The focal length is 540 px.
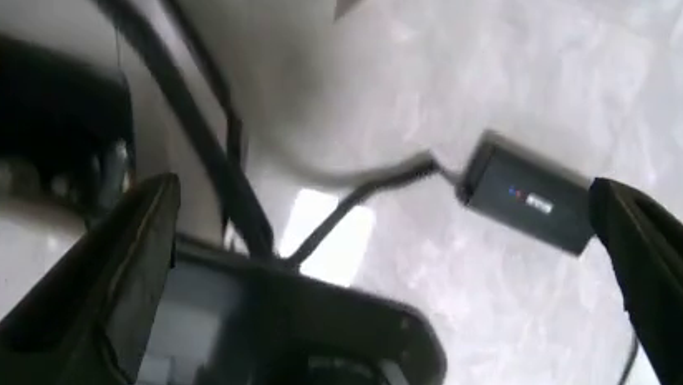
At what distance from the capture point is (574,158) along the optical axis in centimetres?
82.5

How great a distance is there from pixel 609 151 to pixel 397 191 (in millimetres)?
334

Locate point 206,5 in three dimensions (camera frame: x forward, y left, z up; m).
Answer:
(0.707, 0.174, 0.241)

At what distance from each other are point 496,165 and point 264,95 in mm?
342

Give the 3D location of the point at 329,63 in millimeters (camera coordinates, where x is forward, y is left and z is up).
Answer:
(747, 16, 176)

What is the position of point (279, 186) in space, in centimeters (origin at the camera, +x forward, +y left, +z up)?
(79.7, 9.0, 0.8)

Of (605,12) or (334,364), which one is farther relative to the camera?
(605,12)

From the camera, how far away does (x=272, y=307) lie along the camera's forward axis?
1.057 ft

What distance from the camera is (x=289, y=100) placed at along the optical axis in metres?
0.759

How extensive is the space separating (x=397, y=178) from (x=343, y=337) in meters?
0.503

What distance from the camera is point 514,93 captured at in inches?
30.94

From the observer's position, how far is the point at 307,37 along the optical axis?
2.402 ft

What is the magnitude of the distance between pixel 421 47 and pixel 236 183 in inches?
14.03

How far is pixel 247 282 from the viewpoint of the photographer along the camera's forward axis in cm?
31.9

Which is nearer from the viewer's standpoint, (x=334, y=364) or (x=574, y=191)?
(x=334, y=364)

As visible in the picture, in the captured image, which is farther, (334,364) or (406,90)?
(406,90)

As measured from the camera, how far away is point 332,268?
0.838m

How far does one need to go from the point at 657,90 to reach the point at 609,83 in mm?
79

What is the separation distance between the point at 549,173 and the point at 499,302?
0.232m

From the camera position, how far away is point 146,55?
0.473 m

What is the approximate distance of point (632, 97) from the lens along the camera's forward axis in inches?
31.58
